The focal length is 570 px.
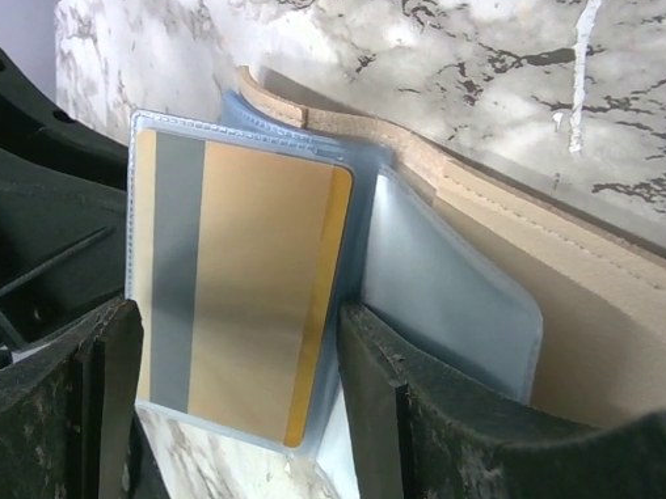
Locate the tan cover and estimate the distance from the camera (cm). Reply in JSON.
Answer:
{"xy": [615, 329], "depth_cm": 9.5}

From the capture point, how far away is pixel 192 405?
157 millimetres

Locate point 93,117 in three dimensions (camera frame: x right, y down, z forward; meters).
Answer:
(-0.178, -0.099, 0.402)

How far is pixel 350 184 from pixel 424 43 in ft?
0.109

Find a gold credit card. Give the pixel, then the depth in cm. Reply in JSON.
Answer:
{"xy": [249, 277], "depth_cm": 13.9}

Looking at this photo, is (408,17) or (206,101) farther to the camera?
(206,101)

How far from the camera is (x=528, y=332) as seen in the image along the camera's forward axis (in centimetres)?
10.4

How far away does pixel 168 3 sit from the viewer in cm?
24.6

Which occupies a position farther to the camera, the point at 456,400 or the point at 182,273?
the point at 182,273

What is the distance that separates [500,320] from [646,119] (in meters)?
0.040

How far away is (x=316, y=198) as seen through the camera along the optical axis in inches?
5.09

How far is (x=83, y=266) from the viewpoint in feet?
0.597

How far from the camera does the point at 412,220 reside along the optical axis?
0.124 meters

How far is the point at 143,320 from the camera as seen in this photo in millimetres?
150

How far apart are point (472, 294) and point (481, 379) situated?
0.016 m

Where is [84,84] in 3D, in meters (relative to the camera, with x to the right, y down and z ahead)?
(-0.194, -0.129, 0.420)

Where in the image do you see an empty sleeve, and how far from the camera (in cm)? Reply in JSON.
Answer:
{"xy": [451, 290], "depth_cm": 11.8}

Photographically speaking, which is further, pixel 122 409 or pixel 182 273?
pixel 182 273

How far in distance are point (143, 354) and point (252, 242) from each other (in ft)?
0.162

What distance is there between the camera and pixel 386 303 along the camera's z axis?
0.136 metres
